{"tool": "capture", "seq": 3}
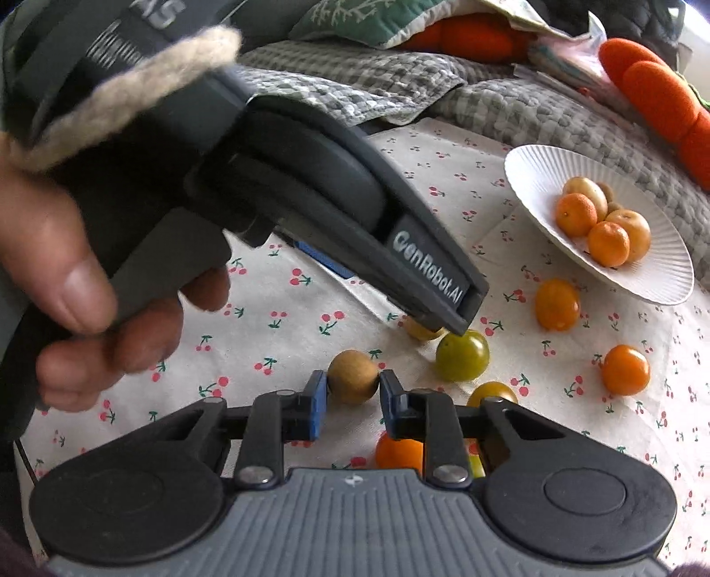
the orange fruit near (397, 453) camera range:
13.0 centimeters
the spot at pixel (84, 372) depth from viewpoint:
6.4 centimeters
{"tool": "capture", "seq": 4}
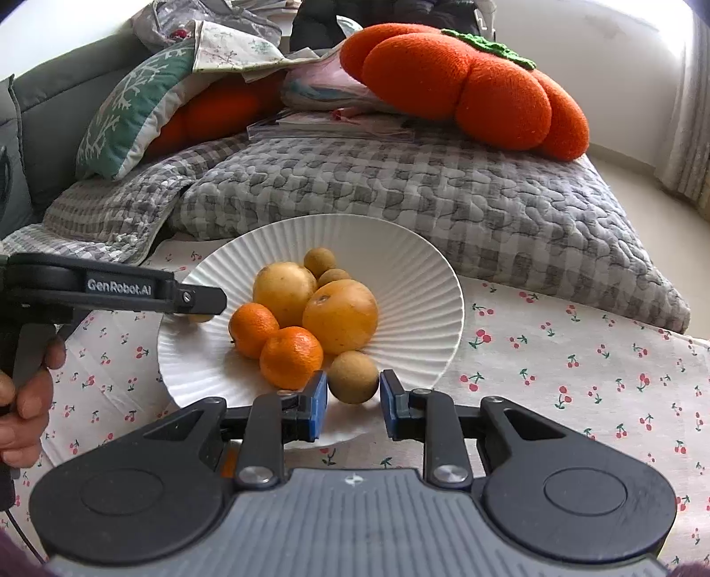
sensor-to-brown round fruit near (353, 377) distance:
13.6 centimeters
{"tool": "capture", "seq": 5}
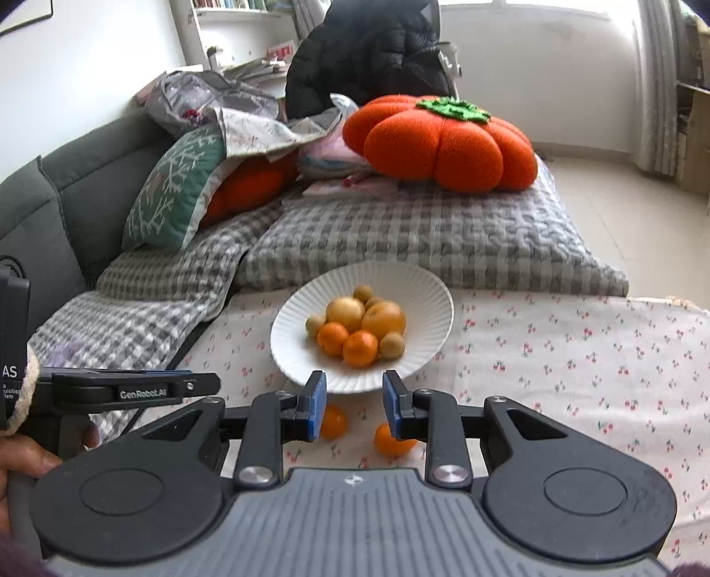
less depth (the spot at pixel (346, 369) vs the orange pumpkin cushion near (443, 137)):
the spot at pixel (346, 369)
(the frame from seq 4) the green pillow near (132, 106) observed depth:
35.1 centimeters
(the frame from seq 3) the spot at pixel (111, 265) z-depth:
7.2 centimeters
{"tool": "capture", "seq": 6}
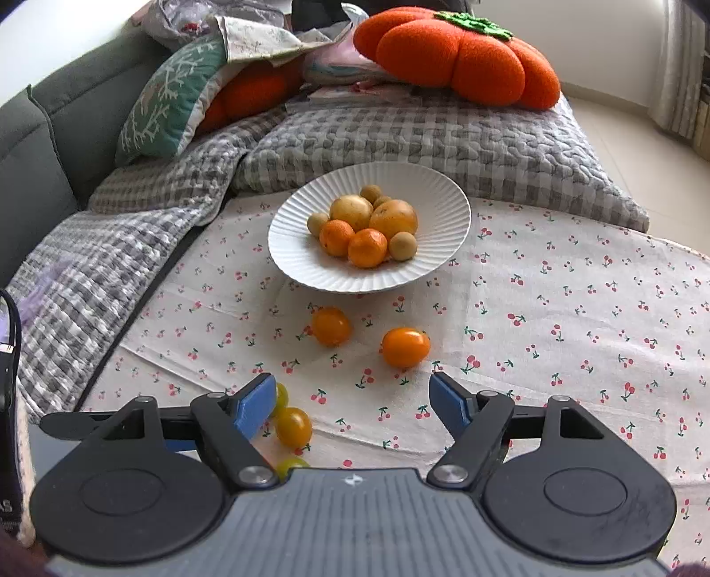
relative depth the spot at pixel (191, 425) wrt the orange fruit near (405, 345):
-16.9 centimeters
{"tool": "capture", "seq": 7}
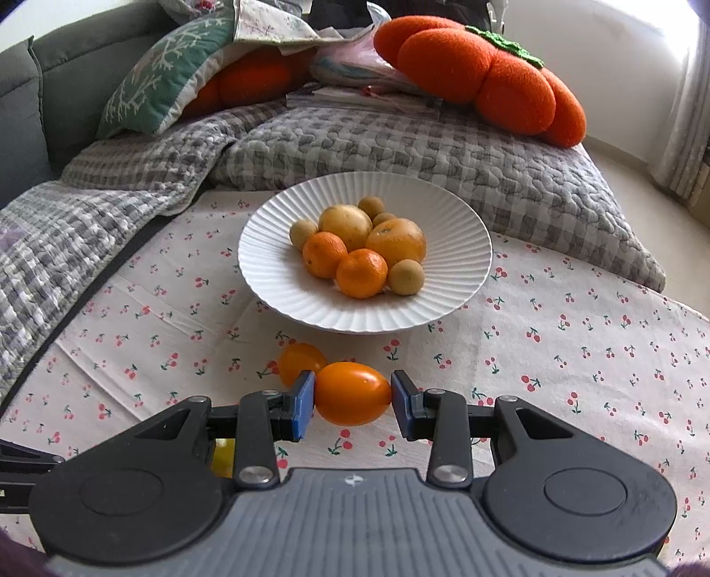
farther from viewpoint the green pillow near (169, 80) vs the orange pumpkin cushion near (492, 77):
the green pillow
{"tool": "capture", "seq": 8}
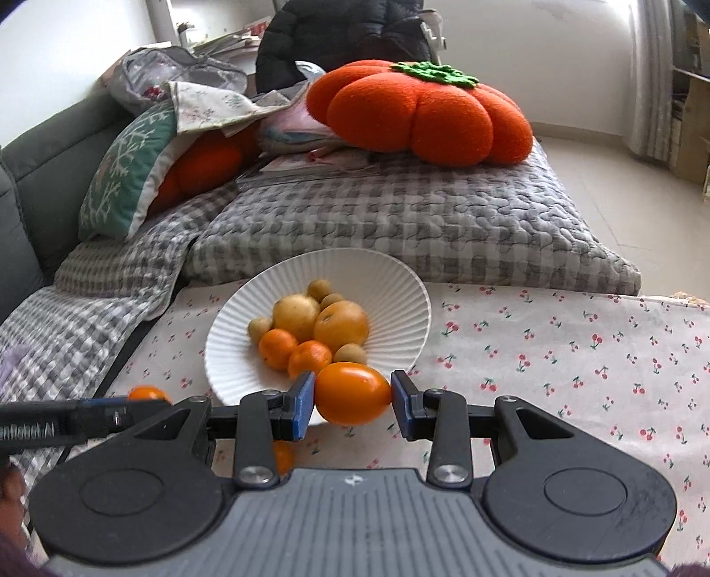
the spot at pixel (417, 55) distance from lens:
73.5 centimeters
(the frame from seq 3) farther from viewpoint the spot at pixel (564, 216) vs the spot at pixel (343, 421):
the spot at pixel (564, 216)
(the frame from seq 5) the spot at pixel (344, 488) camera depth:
5.4 centimeters
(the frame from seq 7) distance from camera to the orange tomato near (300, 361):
21.0 centimeters
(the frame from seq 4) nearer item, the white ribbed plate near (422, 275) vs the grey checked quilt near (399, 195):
the white ribbed plate
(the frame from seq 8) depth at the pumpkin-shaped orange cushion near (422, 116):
36.3 centimeters
